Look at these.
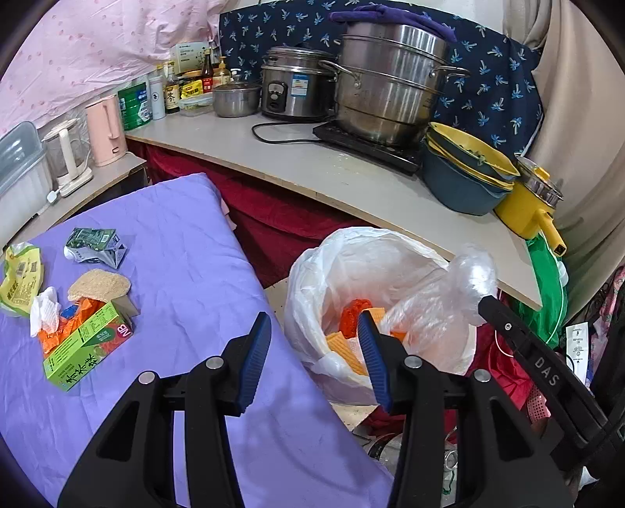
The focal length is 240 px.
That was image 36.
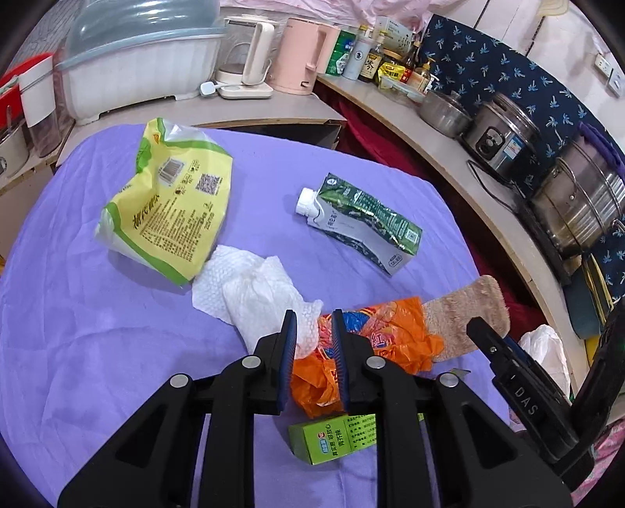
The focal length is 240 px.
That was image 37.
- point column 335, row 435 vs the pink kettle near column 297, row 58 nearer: point column 335, row 435
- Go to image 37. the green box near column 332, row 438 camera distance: 0.12 m
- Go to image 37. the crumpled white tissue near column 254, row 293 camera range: 0.16 m
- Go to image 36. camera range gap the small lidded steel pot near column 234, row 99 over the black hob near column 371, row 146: 0.15 m
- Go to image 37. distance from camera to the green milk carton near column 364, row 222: 0.23 m
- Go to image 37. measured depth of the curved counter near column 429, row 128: 0.62 m
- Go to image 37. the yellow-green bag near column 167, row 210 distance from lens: 0.17 m
